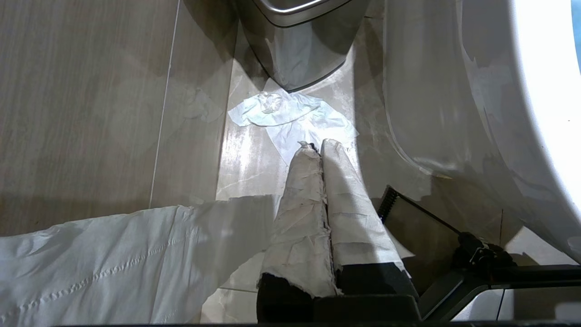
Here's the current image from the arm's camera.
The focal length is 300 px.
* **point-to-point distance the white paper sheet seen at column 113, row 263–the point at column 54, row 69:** 0.170 m
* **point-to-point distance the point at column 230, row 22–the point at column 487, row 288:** 0.642 m
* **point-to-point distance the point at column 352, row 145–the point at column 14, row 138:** 0.565 m
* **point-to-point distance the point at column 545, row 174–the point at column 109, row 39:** 0.371 m
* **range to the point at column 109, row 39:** 0.263 m
